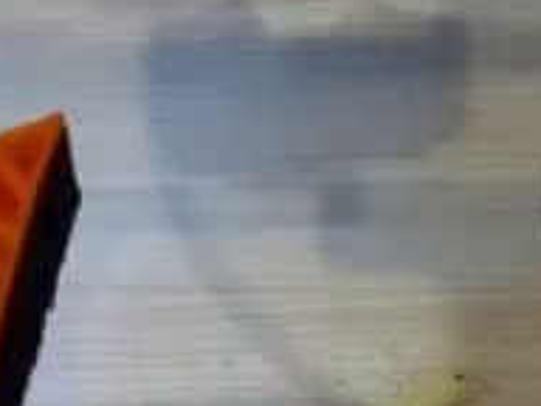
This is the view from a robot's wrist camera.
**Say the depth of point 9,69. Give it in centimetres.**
32 cm.

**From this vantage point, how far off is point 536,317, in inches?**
13 in.

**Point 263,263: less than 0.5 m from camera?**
Yes.

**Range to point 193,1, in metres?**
0.30 m.

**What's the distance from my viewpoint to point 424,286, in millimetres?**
330 mm.

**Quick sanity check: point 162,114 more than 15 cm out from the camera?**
Yes.

